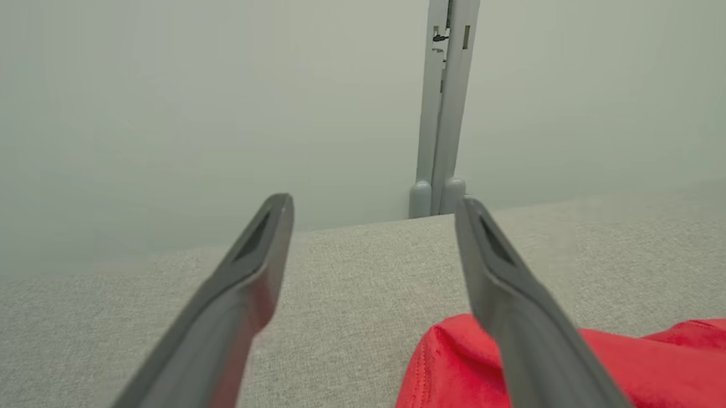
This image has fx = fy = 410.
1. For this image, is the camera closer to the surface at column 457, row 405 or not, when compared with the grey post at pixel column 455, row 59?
yes
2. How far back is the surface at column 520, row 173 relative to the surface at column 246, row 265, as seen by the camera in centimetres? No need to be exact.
From the viewpoint, the surface at column 520, row 173 is farther than the surface at column 246, row 265 by approximately 66 cm.
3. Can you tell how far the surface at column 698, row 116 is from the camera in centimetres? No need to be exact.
The surface at column 698, row 116 is at a depth of 75 cm.
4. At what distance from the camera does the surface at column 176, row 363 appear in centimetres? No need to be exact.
The z-distance from the camera to the surface at column 176, row 363 is 6 cm.
